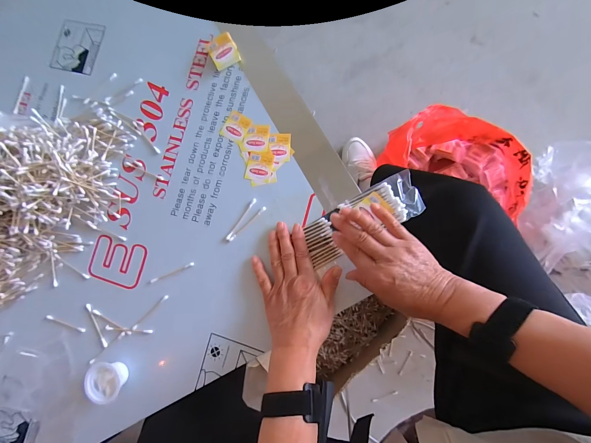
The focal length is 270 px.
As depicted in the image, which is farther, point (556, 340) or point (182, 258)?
point (182, 258)

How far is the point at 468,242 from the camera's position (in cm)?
34.7

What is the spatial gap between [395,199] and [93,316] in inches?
18.95

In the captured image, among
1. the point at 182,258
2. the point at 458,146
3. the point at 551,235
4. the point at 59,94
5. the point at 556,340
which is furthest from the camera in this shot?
the point at 458,146

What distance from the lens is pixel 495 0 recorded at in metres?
0.830

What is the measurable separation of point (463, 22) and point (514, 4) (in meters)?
0.177

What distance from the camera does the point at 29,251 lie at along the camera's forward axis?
448 mm

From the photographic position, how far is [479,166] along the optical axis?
73.4 centimetres

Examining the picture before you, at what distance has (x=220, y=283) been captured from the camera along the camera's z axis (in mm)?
405

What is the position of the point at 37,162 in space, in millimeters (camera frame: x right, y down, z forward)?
(-385, -89, 409)

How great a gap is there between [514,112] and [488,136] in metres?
0.332

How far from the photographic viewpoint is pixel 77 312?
0.432 metres

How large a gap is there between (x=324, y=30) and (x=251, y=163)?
741 mm

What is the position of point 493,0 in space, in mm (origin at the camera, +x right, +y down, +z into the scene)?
(599, -670, 830)

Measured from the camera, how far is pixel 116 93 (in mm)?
464

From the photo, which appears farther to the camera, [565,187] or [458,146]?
[458,146]

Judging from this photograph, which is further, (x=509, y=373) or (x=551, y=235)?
(x=551, y=235)

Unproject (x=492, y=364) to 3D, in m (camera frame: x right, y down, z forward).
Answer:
(0.191, 0.139, 0.265)

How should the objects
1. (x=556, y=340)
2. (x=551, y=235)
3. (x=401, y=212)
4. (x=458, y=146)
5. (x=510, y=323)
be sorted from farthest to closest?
(x=458, y=146) → (x=551, y=235) → (x=401, y=212) → (x=510, y=323) → (x=556, y=340)

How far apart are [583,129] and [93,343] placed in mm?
1255

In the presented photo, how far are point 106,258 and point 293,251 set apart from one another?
1.005ft

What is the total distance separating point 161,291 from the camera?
0.414 metres

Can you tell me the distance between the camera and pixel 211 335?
0.398 m
